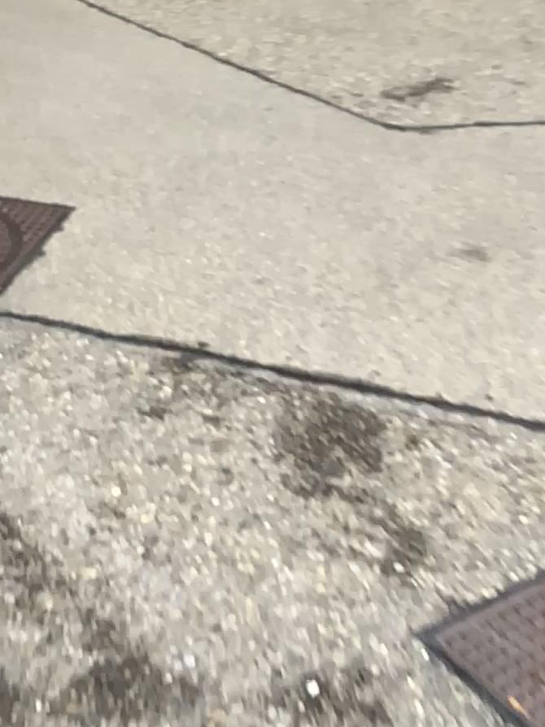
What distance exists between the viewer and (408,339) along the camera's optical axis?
2.88 meters

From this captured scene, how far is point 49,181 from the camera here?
3.58 meters

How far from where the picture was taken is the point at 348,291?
3075 mm

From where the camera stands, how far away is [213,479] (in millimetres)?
2415

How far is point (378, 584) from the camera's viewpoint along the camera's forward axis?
2.18m

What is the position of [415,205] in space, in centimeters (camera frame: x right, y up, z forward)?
(39, 43, 356)

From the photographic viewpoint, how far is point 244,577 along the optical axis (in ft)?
7.12

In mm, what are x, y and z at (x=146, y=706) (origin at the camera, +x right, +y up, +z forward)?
(-181, -489, 1909)

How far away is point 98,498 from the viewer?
2.35 meters

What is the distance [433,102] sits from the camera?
14.2 feet

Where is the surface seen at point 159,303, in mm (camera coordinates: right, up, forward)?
(-260, 138, 2975)

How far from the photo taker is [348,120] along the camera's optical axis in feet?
13.6
